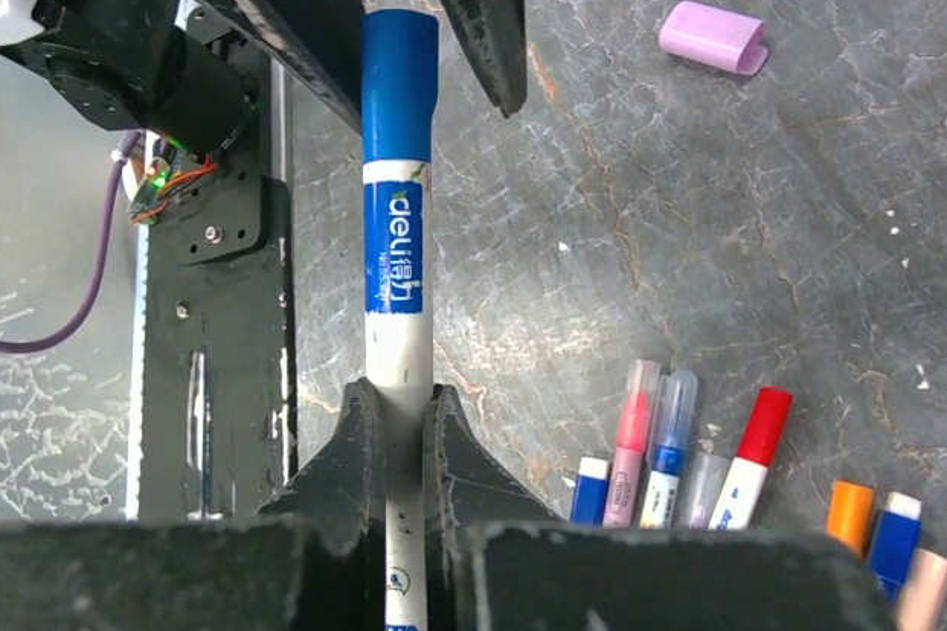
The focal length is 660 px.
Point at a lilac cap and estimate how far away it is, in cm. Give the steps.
Position in the image: (711, 34)
Edge pixels: (662, 23), (767, 52)
Apparent size = sqrt((767 - 662)^2 + (52 - 23)^2) = 109 px
Real size ≈ 4.7 cm
Depth = focal length * real size / apparent size = 660 * 4.7 / 109 = 28.5 cm
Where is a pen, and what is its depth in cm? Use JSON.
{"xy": [400, 259], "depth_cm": 13.7}
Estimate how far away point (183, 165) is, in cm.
43.8
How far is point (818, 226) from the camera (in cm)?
26.8
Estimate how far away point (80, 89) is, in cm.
33.2
